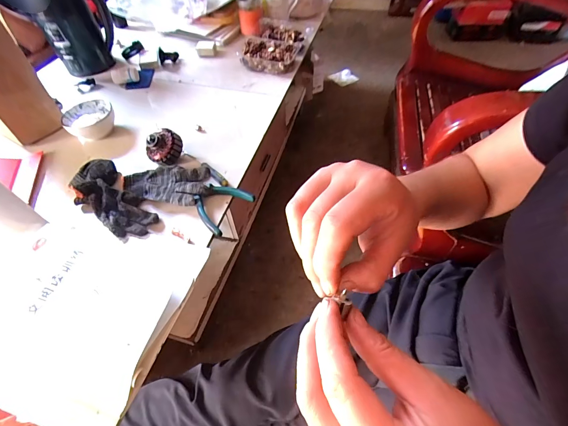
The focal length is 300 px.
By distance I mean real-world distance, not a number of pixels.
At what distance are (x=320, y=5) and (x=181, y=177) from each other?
3.221 ft

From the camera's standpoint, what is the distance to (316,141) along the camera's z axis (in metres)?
1.328

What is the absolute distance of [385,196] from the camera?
0.182 meters

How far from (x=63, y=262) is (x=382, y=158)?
3.739 feet

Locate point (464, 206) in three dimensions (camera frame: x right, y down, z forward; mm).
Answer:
(200, -7, 330)

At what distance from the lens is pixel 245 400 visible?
1.540 ft

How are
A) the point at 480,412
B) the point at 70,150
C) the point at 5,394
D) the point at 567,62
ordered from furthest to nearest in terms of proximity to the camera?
the point at 567,62, the point at 70,150, the point at 5,394, the point at 480,412

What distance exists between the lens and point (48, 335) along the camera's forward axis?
1.365 feet

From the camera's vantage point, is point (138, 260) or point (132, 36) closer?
point (138, 260)

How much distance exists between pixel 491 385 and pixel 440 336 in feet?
0.281

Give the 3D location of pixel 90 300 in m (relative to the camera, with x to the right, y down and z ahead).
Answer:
(-0.283, 0.127, 0.434)

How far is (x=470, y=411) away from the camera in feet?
0.516

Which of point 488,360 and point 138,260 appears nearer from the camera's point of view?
point 488,360

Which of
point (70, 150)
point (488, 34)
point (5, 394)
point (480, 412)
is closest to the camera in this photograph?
point (480, 412)

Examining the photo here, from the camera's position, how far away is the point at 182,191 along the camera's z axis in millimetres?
577

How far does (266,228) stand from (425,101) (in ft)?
2.526

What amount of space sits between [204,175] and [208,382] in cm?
37.3

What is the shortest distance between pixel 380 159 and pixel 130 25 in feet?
3.317

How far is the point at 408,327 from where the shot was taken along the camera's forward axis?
42.4 cm

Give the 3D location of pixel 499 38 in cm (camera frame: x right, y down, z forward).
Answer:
(131.5, -106.5, 181.4)

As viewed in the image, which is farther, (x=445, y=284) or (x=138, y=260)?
(x=138, y=260)

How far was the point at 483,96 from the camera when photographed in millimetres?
582

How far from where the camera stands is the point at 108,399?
1.279ft
